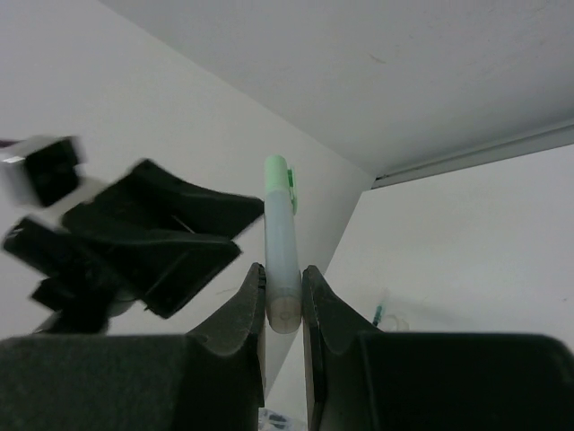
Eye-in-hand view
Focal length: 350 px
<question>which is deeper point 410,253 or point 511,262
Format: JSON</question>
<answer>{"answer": "point 410,253"}</answer>
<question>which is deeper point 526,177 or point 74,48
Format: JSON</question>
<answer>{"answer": "point 74,48"}</answer>
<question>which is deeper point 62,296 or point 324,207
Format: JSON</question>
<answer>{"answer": "point 324,207"}</answer>
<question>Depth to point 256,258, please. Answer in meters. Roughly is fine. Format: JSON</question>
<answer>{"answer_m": 0.86}</answer>
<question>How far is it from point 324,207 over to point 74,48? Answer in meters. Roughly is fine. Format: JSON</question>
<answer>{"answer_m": 0.67}</answer>
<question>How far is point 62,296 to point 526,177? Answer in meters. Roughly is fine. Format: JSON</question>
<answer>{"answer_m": 0.52}</answer>
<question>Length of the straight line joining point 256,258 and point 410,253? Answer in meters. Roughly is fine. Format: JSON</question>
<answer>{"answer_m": 0.41}</answer>
